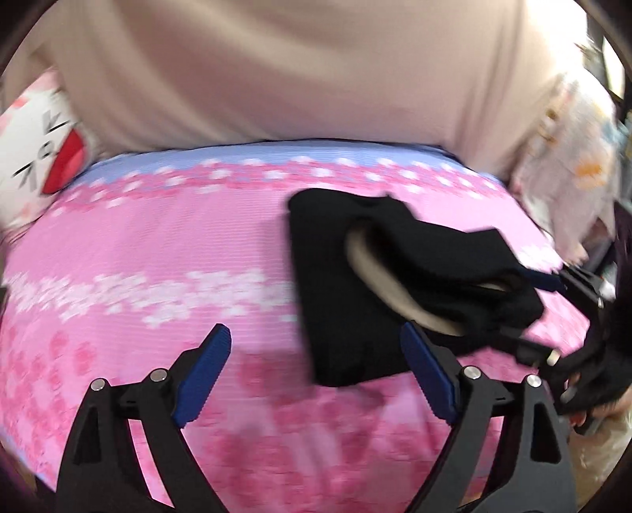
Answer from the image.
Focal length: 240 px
**I want to know how far the spot at [425, 129] is from the camera.**
51.0 centimeters

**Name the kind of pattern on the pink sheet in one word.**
Floral

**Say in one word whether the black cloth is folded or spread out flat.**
Folded

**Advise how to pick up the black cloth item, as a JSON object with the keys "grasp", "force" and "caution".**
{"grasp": "pinch a folded edge of the cloth between the fingers", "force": "gentle but firm", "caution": "avoid catching the sheet underneath"}

**what's the real distance the pink floral bedsheet seen at [158, 245] to the spot at [516, 229]**
70.5 centimeters

**How far is the spot at [425, 129] to the spot at [138, 338]?**
69.4 centimeters

